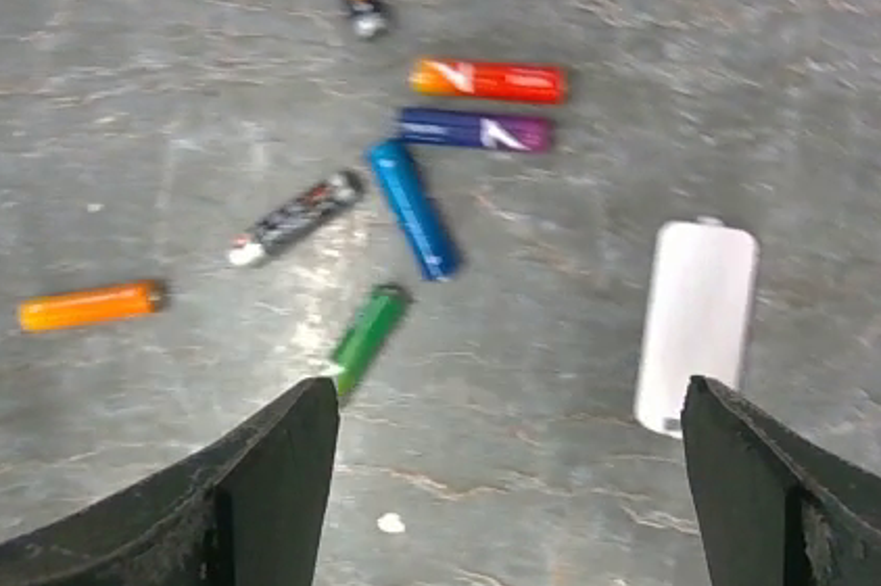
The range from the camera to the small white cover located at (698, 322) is 23.4 cm.
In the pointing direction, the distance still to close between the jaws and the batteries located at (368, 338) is 6.3 cm.
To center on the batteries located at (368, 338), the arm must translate left.
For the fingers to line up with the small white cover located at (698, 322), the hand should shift 5.4 cm right.
